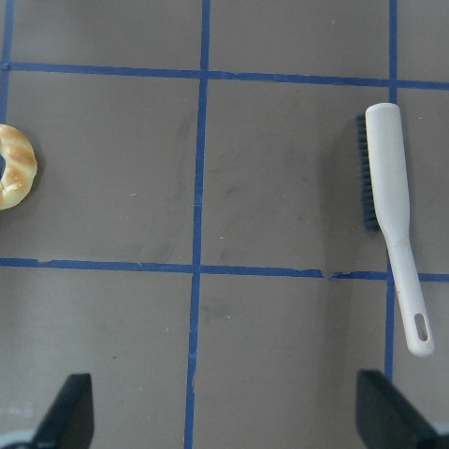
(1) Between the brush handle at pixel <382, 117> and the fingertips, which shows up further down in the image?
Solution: the fingertips
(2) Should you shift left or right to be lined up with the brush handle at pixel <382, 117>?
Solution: right
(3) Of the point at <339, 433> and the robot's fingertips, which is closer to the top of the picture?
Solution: the robot's fingertips
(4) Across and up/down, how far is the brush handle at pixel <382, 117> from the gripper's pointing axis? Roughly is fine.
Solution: right by 0.20 meters, up by 0.14 meters
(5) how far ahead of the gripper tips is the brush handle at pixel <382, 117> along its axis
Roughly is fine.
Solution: 0.34 meters
